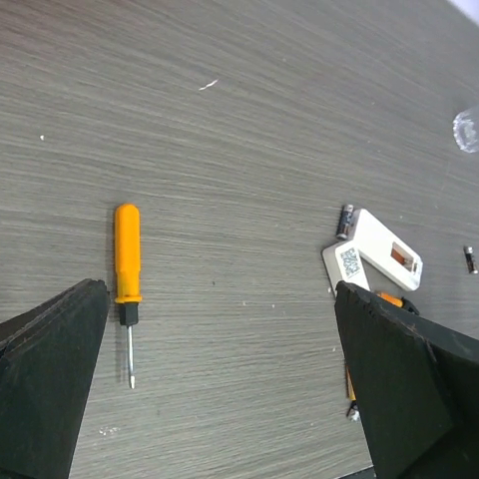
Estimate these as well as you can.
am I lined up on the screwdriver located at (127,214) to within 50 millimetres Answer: nope
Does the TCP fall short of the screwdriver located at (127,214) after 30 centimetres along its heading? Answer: nope
